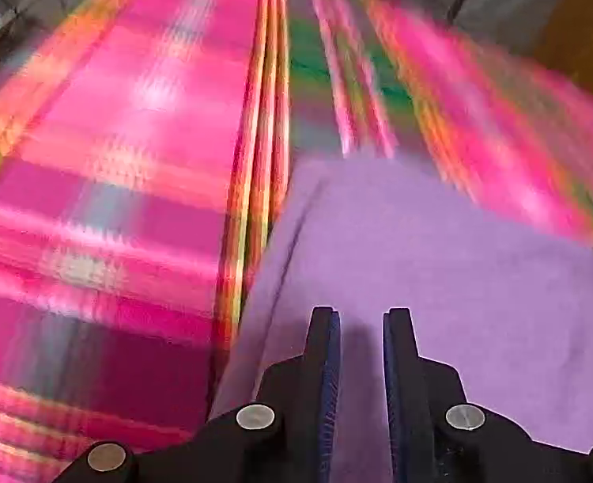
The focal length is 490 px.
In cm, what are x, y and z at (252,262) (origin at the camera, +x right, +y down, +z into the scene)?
(-2.0, 0.9, 21.6)

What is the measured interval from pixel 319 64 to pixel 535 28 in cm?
177.7

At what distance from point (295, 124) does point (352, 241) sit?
146mm

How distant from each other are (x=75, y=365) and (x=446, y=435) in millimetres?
129

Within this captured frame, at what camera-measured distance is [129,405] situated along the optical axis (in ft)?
0.502

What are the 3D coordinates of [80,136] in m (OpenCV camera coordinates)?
(-0.115, -0.052, 0.233)

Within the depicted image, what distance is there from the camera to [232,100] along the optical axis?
304 millimetres

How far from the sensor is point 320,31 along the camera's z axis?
446mm

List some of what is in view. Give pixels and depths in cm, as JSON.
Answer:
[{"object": "purple garment", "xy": [448, 286], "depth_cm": 18.9}, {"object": "bed", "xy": [52, 207], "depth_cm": 19.8}]

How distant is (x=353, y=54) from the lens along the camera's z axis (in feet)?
1.404

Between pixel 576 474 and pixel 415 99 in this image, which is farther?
pixel 415 99

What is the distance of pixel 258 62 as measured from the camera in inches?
13.84

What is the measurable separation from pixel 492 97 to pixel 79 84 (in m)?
0.416

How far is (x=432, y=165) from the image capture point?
328 mm

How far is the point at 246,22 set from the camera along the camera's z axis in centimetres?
40.0

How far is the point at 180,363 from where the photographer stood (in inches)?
6.75

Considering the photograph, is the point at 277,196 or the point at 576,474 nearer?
the point at 576,474
